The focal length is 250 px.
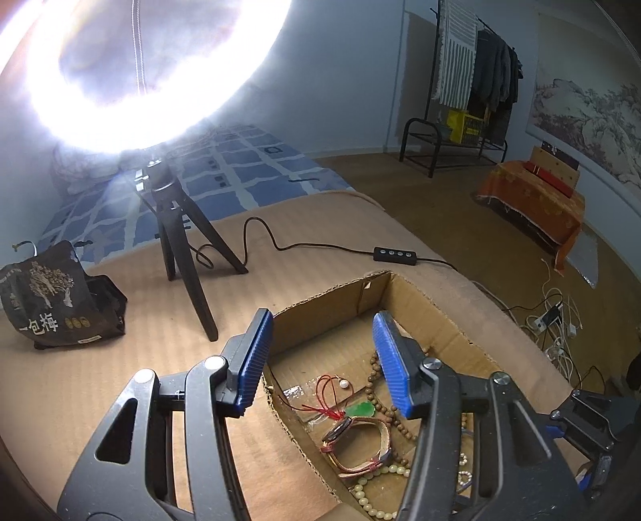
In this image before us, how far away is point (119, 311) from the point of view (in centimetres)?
24.4

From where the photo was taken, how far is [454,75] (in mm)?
1253

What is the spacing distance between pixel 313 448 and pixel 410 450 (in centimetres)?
9.4

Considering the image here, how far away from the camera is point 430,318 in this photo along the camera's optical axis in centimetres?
23.4

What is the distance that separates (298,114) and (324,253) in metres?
1.392

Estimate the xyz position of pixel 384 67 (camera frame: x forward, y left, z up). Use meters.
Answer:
(1.437, -0.479, 1.399)

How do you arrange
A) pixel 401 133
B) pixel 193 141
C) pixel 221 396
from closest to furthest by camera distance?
pixel 221 396 → pixel 193 141 → pixel 401 133

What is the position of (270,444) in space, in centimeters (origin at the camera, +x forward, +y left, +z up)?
(17.1, 4.6, -17.4)

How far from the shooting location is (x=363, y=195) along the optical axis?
1.800 feet

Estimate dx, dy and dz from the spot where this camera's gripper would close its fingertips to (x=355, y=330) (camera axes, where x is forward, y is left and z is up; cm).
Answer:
(14.0, -4.0, -5.3)

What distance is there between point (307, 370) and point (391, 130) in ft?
6.801

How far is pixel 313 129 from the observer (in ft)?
5.094

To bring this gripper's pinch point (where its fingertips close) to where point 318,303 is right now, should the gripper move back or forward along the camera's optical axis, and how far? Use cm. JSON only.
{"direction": "forward", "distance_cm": 10.4}

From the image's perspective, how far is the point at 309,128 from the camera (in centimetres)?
153.5

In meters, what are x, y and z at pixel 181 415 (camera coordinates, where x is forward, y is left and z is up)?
(0.179, 0.141, -0.163)

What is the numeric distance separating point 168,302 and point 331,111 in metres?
1.647

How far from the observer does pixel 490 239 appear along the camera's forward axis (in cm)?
103.4

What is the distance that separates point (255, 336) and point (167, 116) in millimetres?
189

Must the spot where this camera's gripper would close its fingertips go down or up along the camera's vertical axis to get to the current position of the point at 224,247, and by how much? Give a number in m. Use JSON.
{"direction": "up", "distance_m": 0.042}

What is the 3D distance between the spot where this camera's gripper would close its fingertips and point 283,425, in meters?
0.088

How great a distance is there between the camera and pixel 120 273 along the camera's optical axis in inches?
12.44

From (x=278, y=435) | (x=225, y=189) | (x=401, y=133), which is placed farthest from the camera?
(x=401, y=133)

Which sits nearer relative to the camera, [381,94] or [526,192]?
[526,192]

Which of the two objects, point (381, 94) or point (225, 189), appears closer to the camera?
point (225, 189)

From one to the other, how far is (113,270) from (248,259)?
257 millimetres

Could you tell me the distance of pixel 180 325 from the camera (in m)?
0.264

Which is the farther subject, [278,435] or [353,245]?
[353,245]
